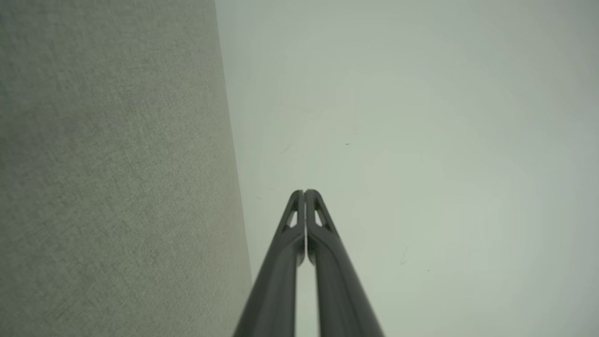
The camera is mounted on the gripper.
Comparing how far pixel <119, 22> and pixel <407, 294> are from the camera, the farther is pixel <407, 294>.
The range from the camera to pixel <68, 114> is 113 mm.
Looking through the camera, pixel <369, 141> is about 515 mm away.
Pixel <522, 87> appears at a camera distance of 419 mm.
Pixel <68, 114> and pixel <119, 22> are 70 mm apart.
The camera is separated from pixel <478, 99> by 431 mm.
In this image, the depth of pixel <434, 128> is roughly 468 mm.
